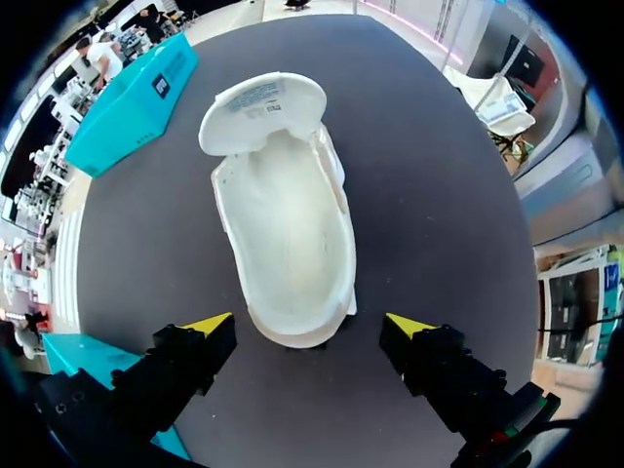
Of the pair point [232, 70] and point [262, 381], the one farther out is point [232, 70].
Of the pair point [293, 95] and point [264, 409], the one farther out is point [264, 409].
Of the pair point [323, 81] and point [284, 371], the one farther out is point [323, 81].
The camera is separated from point [364, 201] by 23.3 centimetres.
